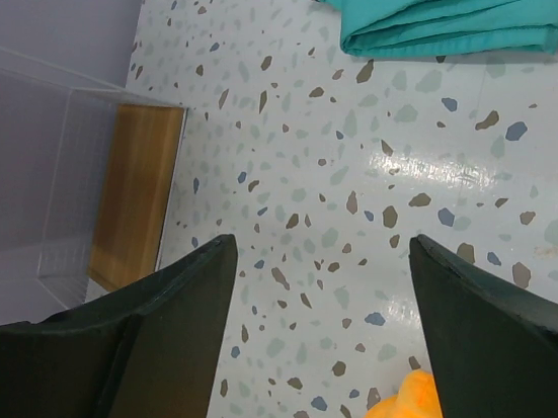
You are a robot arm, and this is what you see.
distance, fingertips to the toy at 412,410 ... 155 mm
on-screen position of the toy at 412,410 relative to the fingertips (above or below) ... below
